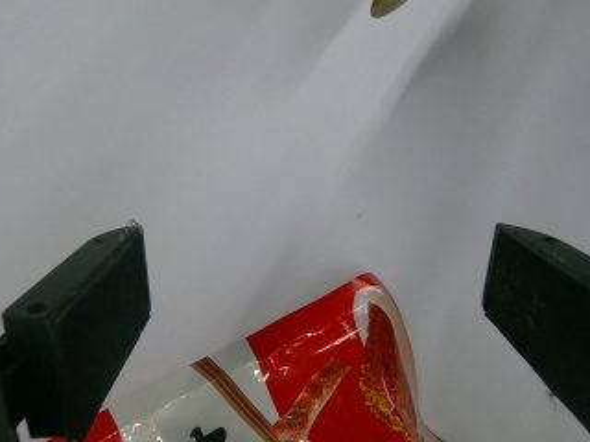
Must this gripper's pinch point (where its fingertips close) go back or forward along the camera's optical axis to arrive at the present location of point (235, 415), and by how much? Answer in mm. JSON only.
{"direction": "forward", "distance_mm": 30}

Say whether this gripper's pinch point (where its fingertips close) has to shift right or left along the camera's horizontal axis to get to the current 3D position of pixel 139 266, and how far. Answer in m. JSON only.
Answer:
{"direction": "left", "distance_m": 0.038}

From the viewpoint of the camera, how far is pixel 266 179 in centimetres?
19.5

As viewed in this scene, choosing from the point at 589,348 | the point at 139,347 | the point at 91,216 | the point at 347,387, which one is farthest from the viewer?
the point at 91,216

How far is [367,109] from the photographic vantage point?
210 mm

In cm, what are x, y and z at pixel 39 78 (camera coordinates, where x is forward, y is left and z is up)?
(21.6, 14.4, 8.0)

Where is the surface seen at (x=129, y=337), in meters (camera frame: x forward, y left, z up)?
(0.084, 0.036, -0.025)

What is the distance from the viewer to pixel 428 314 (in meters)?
0.173

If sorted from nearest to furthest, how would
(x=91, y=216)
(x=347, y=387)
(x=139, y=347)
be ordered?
(x=347, y=387)
(x=139, y=347)
(x=91, y=216)

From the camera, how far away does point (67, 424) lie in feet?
0.205

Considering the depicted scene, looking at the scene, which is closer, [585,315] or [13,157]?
[585,315]

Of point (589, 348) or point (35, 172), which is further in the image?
point (35, 172)

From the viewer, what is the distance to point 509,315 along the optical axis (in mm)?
91

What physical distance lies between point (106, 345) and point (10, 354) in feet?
0.057

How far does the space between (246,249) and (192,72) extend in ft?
0.352

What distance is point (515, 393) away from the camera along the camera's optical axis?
0.533 ft

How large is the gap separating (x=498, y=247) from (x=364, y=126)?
0.411 feet

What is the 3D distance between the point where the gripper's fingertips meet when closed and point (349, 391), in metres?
0.060

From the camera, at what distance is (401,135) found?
20.5 cm

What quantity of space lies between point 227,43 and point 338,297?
0.158 meters

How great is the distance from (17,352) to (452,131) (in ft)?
0.661

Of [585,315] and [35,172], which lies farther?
[35,172]

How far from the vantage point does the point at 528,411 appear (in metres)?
0.160

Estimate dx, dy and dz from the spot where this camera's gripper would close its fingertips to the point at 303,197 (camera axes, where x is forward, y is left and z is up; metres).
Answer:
(0.078, 0.000, 0.018)

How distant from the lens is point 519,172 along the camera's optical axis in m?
0.198

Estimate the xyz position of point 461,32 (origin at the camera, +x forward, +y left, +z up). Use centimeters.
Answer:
(22.9, -9.3, 10.6)

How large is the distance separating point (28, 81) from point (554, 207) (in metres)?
0.280
